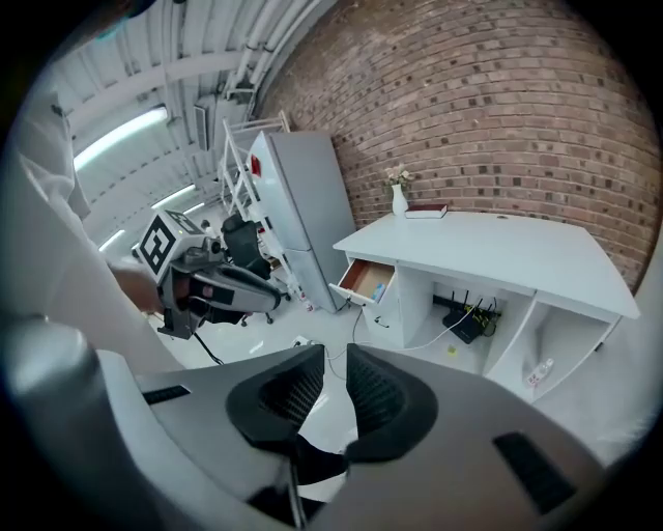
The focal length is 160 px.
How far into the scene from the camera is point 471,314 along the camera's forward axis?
0.945 m

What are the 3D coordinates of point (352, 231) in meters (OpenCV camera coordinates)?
(0.189, -0.333, 1.497)

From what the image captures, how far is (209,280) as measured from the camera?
0.160 meters

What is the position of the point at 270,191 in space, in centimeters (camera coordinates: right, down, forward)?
(-49.6, -59.5, 113.4)

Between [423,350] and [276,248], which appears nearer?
[423,350]

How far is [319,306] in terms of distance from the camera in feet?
5.583

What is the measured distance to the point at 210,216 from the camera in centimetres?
419.1

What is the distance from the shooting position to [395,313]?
0.875 metres

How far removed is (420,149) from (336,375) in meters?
1.636

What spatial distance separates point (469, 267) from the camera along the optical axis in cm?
41.7

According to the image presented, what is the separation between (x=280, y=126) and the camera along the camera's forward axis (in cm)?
138.0

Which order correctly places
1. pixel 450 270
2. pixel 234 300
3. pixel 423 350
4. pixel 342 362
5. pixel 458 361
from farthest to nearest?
pixel 342 362
pixel 423 350
pixel 458 361
pixel 450 270
pixel 234 300

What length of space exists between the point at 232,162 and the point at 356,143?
1.702m

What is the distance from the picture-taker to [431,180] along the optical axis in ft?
2.810

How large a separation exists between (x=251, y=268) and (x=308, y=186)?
1.126 meters

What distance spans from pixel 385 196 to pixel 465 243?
80.6 cm

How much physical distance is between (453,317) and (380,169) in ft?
4.193

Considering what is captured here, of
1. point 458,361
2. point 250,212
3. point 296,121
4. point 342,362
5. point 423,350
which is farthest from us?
point 250,212

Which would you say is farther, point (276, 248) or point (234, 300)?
point (276, 248)

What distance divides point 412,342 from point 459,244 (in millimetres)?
814

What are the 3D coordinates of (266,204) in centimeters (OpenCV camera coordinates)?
(-61.6, -56.8, 133.9)

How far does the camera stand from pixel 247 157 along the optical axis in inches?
52.23

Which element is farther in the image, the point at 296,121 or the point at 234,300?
the point at 296,121
